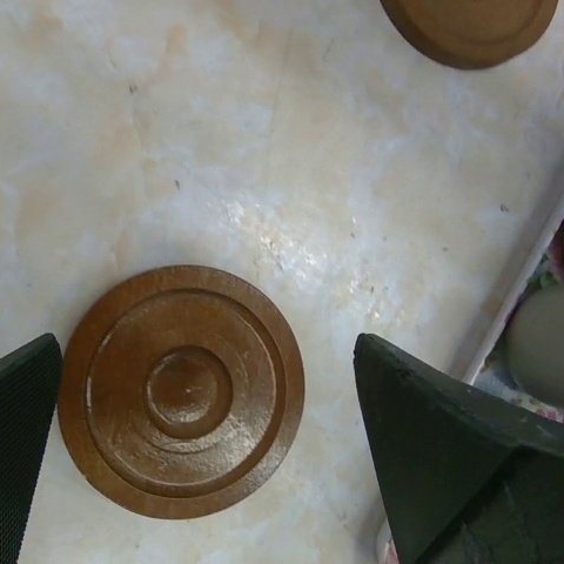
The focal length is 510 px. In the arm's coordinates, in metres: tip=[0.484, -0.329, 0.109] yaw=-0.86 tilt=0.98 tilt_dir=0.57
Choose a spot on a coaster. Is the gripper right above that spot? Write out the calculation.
Coaster: pixel (182, 387)
Where the gripper would land: (173, 342)
Offset right in the picture ≈ 0.004 m
Offset up in the picture ≈ -0.020 m
Picture right, in the arm's axes = (cos(yaw), sin(yaw)) = (cos(-0.86), sin(-0.86)) = (0.652, -0.758)
Picture up, in the arm's axes = (-sin(yaw), cos(yaw)) = (0.758, 0.652)
Move = offset right · picture right + offset up · picture up = 0.004 · (0.652, -0.758) + (-0.020) · (0.758, 0.652) = (-0.013, -0.016) m
Target = tip + move = (0.484, -0.329) + (-0.013, -0.016) = (0.471, -0.345) m
Length of the move = √((-0.013)² + (-0.016)²) = 0.021 m
Lined up (within 0.02 m)? 0.021 ≥ 0.02, so no
